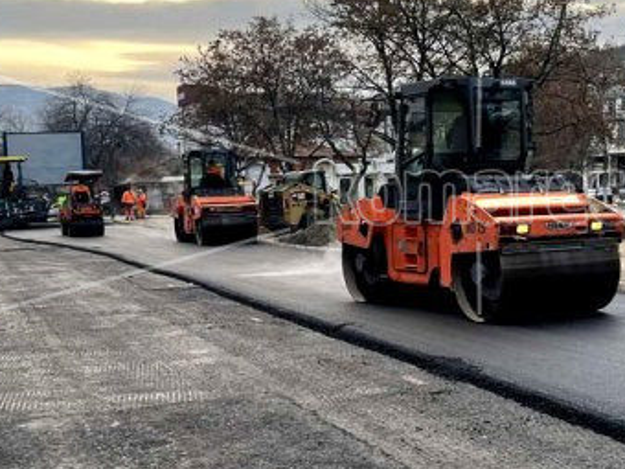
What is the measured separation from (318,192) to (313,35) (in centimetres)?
588

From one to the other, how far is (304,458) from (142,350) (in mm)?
4687

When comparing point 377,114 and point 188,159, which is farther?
point 188,159

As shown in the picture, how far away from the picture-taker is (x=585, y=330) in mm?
10596

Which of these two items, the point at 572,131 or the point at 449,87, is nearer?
the point at 449,87

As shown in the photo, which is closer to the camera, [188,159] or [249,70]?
[188,159]

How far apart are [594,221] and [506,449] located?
549cm

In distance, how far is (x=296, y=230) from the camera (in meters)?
32.2

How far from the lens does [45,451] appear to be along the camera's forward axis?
22.6 ft

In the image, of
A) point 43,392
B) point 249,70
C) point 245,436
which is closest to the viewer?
point 245,436

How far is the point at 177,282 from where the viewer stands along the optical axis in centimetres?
1800

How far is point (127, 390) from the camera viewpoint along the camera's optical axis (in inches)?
339

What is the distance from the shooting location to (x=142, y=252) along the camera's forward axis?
26.4 meters

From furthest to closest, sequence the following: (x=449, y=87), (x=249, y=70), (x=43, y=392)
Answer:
(x=249, y=70), (x=449, y=87), (x=43, y=392)

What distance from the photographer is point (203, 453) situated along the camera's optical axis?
653 cm

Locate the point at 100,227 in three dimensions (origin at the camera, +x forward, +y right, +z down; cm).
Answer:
(3606, -708, -28)

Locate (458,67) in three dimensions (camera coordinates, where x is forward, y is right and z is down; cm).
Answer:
(2614, 378, -436)

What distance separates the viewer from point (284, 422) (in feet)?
23.6

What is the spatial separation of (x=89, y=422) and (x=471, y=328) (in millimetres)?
4808

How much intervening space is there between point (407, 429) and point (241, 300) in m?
7.97

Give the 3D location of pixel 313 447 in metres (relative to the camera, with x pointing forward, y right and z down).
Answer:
(6.49, 0.02, 1.33)

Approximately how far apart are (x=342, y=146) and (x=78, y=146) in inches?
508

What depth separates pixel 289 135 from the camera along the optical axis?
40728 millimetres
